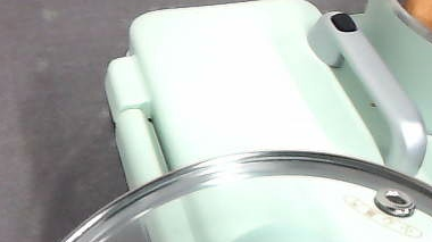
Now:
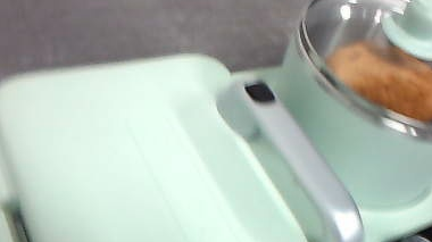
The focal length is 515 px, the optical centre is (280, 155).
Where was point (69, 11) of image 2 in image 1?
out of view
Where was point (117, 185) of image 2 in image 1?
[225, 96]
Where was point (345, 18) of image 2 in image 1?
out of view
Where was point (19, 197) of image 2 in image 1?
[153, 100]
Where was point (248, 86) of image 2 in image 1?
[333, 16]
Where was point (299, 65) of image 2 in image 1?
[381, 2]
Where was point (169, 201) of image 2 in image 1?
[265, 111]
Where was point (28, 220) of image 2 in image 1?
[159, 118]
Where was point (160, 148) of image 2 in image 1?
[260, 71]
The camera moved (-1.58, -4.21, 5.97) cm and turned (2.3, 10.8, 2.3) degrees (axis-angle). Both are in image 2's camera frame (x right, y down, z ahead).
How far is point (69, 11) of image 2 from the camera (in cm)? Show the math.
In image 1: out of view, so can't triangulate
Depth ≈ 51.0 cm
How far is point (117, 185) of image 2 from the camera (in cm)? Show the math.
In image 1: (225, 96)
Lens distortion: small
Without the rotation = (225, 96) rotated by (-2.3, -10.8, -2.3) degrees = (122, 119)
Disparity in y = 119 - 185 = -66 px
Pixels from centre = 119 - 155 = -36 px
Depth = (focal length * move down - pixels from centre * move ahead) / disparity = (515 * (-4.21) - (-36) * 5.97) / (-66) = (-2168.15 - (-214.92)) / (-66) = -1953.23 / (-66) = 29.6 cm
